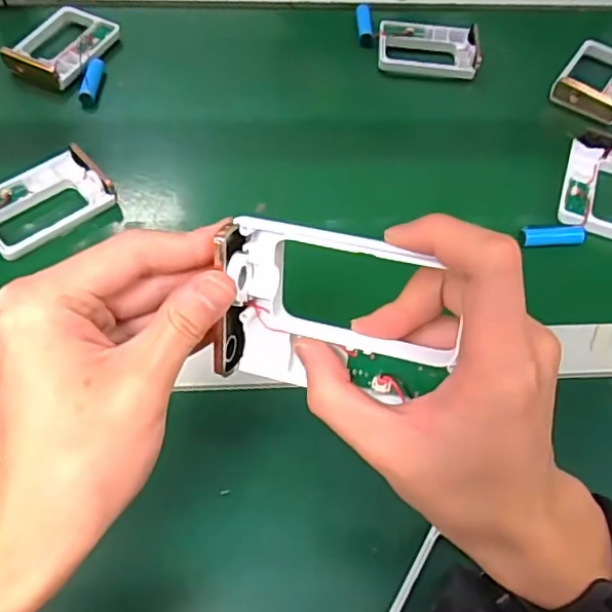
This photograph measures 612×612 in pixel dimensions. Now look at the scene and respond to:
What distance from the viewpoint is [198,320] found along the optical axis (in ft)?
0.730

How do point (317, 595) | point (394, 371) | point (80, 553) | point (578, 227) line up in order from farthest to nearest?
point (578, 227) → point (317, 595) → point (394, 371) → point (80, 553)

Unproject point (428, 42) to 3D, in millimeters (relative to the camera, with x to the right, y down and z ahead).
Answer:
(127, -273, 628)

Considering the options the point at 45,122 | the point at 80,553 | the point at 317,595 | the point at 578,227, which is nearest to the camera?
the point at 80,553

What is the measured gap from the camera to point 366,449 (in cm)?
22.4

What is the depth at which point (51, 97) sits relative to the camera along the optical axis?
0.566 m

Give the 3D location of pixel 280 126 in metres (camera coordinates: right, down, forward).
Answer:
(-0.023, -0.165, 0.560)

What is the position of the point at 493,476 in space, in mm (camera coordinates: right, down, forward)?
(65, 59, 210)

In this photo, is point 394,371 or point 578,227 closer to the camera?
point 394,371

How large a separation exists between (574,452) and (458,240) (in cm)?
37.5

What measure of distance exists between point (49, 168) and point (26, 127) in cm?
7.8

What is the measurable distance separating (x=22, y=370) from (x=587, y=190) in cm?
48.0

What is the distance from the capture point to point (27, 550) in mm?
197

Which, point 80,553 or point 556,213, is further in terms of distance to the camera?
point 556,213

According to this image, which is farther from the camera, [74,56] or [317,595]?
[74,56]

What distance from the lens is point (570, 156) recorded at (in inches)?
21.41

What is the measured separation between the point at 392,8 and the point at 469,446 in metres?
0.583

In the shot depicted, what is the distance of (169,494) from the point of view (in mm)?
363

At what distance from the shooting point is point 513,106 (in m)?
0.593

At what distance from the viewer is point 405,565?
347 mm

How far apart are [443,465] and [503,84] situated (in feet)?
1.658

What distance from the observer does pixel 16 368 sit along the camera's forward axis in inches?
7.80

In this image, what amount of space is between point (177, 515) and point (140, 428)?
0.178 m
